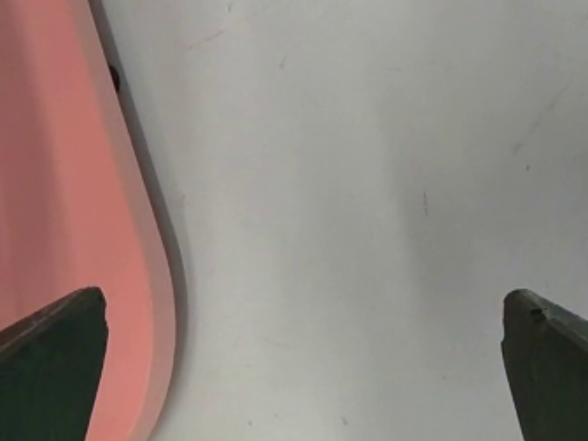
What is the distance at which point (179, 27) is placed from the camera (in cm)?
32.0

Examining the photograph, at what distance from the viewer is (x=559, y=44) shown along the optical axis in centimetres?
23.1

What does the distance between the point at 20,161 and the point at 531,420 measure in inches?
11.17

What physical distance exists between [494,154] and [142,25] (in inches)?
7.27

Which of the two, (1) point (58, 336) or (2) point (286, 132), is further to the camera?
(2) point (286, 132)

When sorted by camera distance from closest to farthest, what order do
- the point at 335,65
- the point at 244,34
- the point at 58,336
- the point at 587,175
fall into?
1. the point at 58,336
2. the point at 587,175
3. the point at 335,65
4. the point at 244,34

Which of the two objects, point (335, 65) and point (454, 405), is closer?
point (454, 405)

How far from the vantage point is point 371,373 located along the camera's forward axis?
266 mm

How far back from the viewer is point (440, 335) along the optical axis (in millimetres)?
252

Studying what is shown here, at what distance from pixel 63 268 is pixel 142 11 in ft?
0.42

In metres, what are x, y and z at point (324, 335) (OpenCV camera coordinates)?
(0.013, 0.046, 0.277)

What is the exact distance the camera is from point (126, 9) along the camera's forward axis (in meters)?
0.34

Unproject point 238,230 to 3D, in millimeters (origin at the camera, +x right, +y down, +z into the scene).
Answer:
(-24, 4, 300)

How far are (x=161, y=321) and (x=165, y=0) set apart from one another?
0.493 feet

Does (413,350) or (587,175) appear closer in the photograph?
(587,175)

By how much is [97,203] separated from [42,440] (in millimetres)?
204

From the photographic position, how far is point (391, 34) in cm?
26.4

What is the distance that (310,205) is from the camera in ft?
0.92

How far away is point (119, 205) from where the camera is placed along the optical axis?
30.1 cm

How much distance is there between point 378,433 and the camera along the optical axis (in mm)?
264

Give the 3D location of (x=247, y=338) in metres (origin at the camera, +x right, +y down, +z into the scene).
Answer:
(-0.020, 0.051, 0.297)

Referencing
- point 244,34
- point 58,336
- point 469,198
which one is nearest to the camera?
point 58,336

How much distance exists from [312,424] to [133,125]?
0.538ft
